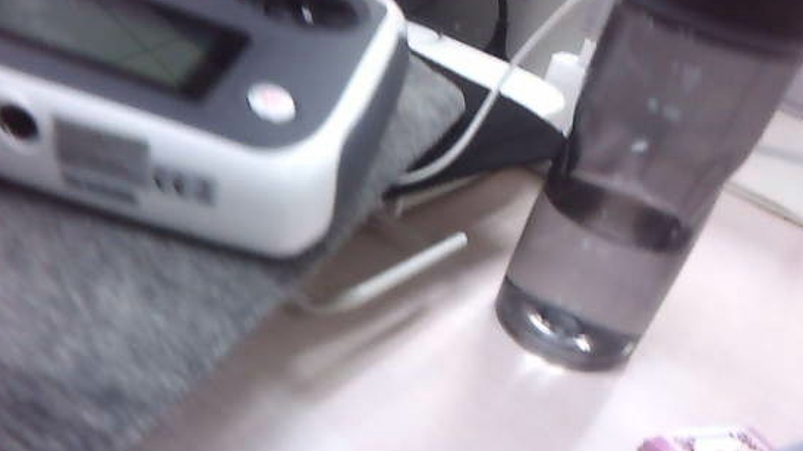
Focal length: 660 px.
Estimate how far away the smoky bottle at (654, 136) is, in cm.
25.5
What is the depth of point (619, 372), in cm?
31.4
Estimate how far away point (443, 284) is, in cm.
33.9
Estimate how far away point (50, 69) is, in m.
0.180
